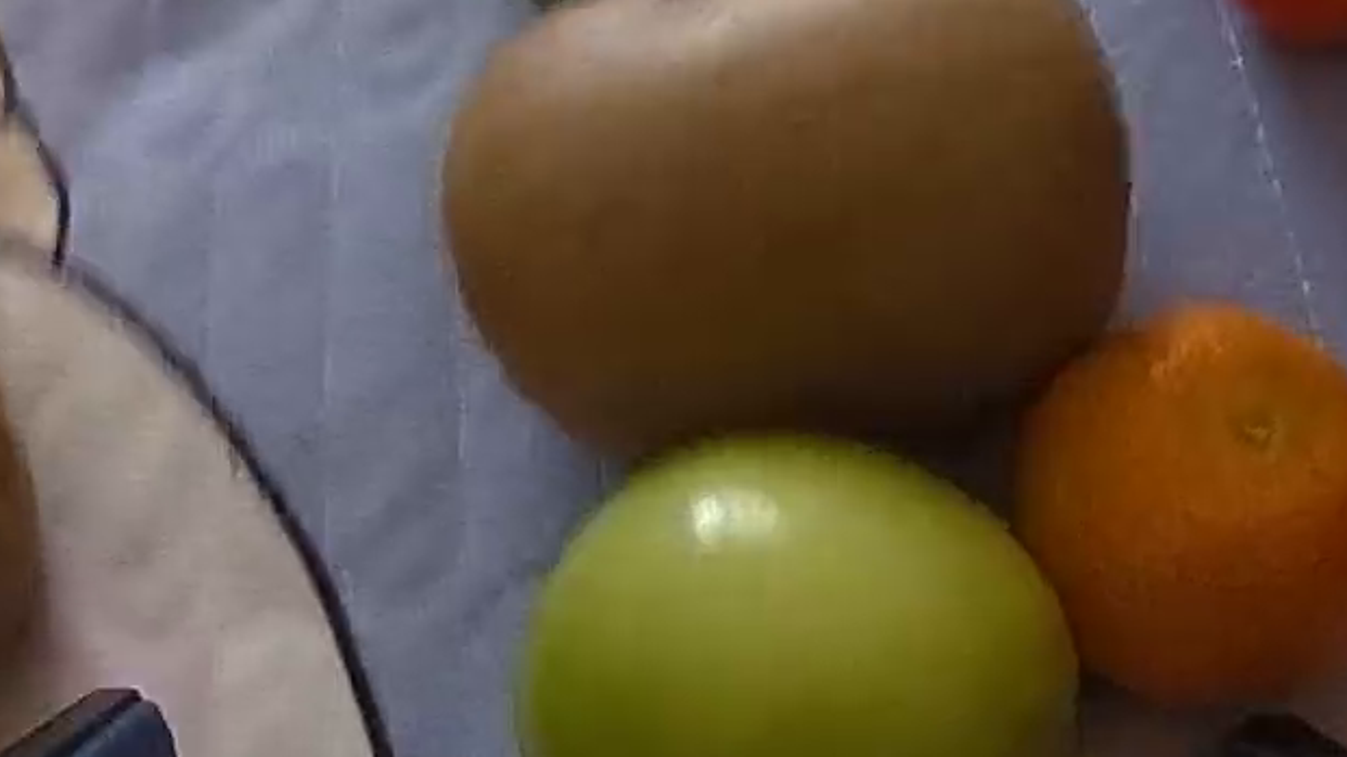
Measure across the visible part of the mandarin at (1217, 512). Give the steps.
True span ≈ 3.7 cm
Endpoints: (1124, 328), (1305, 684)
Span in pixels = √((1305 - 1124)² + (684 - 328)²) = 399 px
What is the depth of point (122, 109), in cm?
21.2
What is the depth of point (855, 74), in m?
0.139
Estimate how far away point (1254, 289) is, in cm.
16.8
